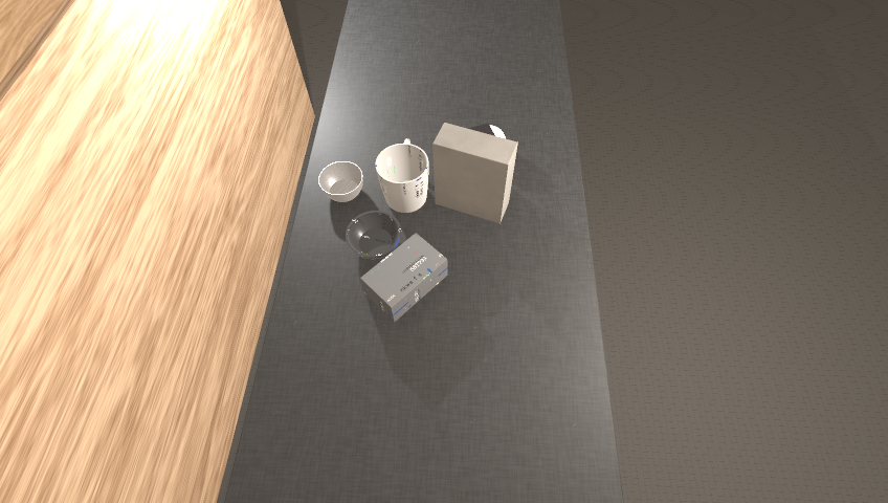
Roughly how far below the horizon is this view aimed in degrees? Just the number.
58

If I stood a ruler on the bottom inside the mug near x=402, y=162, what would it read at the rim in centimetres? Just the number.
10

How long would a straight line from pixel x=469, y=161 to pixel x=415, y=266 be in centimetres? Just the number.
20

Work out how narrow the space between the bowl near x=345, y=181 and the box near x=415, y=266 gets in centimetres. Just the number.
16

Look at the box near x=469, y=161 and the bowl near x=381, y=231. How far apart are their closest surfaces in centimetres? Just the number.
9

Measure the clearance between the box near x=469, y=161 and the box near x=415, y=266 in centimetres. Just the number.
11

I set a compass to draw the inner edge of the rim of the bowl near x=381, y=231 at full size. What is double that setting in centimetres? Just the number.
9

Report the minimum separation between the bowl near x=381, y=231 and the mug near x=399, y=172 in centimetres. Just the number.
3

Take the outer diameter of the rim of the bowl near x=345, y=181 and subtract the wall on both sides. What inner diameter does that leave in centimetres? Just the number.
8

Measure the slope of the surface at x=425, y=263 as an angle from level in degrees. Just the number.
0

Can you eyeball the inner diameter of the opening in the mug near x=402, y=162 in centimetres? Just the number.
9

